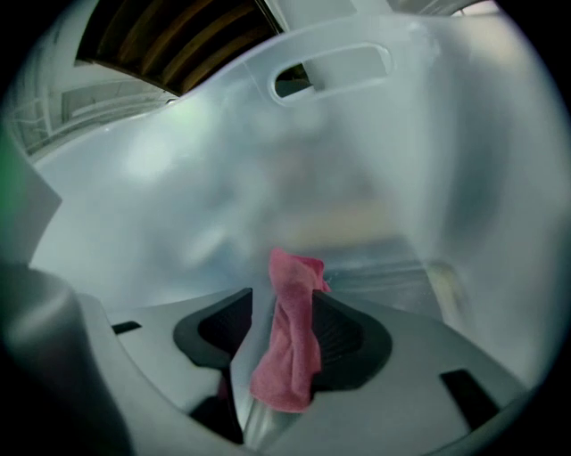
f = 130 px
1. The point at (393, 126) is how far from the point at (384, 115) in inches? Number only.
1.9
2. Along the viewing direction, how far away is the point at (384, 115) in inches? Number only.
11.5
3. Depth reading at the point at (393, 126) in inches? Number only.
11.5
